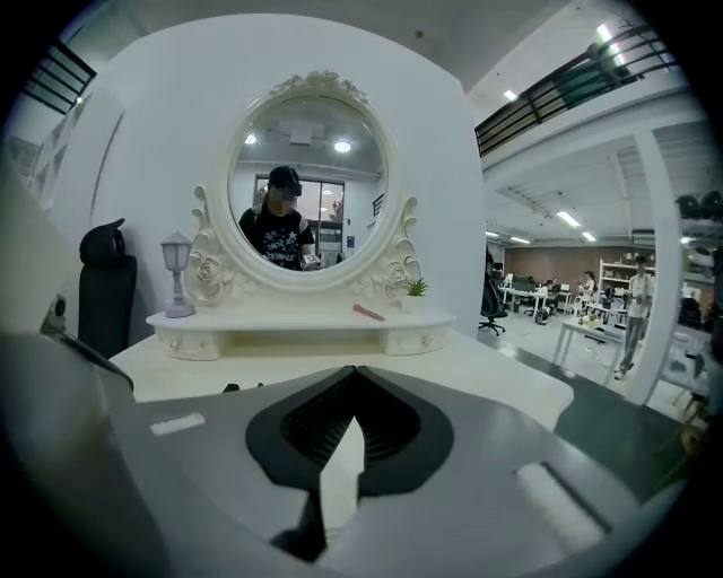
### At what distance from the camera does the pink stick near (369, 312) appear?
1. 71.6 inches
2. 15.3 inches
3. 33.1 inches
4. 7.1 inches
2.

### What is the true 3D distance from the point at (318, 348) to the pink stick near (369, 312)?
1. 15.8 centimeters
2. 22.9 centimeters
1.

